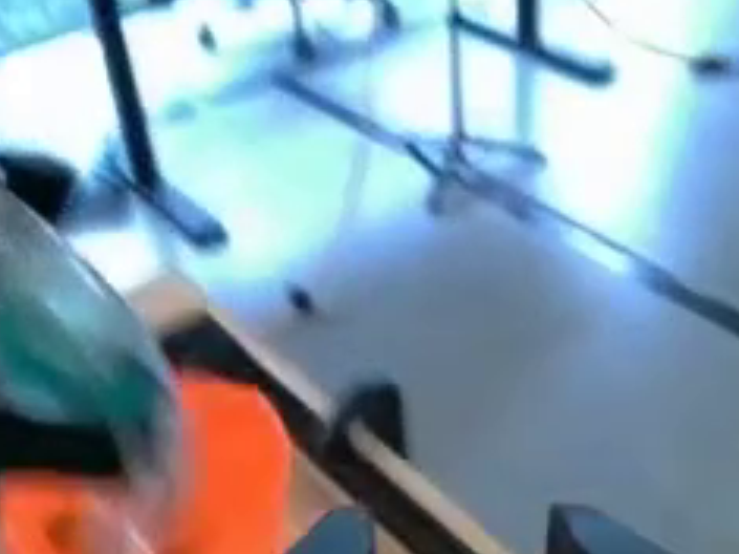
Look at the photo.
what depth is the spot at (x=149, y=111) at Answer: About 338.6 cm
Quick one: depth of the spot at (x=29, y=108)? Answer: About 331.3 cm
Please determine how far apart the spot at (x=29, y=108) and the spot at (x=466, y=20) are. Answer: About 151.9 cm
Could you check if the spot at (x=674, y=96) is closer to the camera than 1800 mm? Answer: No
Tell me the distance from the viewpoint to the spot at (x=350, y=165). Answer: About 294.9 cm
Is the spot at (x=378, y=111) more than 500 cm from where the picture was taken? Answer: No
